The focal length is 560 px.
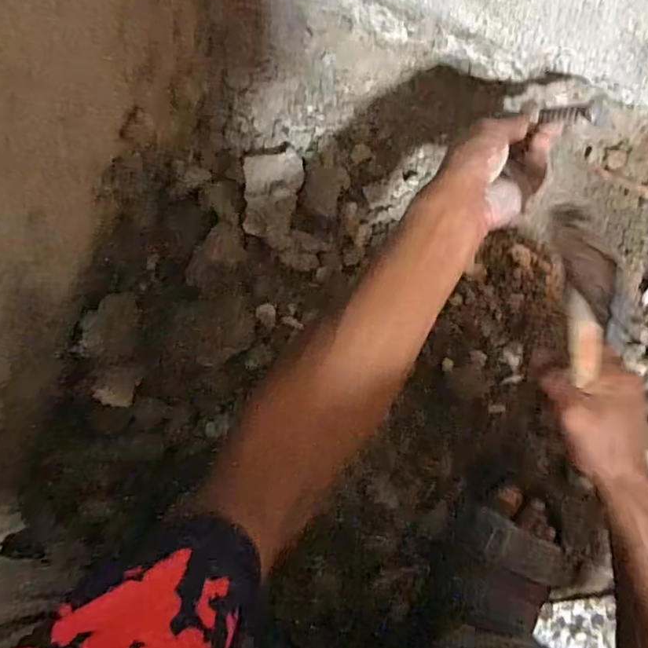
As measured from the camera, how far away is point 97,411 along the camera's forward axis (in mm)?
606

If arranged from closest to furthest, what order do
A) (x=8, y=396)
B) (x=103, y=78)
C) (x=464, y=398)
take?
1. (x=103, y=78)
2. (x=8, y=396)
3. (x=464, y=398)

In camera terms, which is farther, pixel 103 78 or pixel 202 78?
pixel 202 78

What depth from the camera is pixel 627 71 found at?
1.152 feet

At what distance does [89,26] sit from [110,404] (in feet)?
1.210

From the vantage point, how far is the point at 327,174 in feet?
1.843

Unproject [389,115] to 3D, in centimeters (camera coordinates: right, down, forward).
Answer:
(6.7, -20.7, 54.0)

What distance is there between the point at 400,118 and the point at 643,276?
0.304m

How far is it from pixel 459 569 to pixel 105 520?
0.357 metres

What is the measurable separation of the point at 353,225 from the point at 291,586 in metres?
0.374

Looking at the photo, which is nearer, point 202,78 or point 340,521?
point 202,78

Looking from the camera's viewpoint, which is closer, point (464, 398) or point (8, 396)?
point (8, 396)

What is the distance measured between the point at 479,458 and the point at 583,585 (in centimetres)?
18.4

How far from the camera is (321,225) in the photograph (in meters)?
0.570

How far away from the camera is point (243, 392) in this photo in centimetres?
61.7

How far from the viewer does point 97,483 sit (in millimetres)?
612

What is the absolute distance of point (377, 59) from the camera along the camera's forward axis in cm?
51.7

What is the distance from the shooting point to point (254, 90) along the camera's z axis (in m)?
0.543

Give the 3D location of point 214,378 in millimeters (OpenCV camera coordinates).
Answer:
(-109, 54, 615)

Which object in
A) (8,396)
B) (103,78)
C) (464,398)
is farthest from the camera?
(464,398)

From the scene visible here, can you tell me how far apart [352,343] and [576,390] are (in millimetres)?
170

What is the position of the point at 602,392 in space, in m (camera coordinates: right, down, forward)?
(0.201, 0.049, 0.388)

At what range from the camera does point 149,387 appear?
2.009 feet
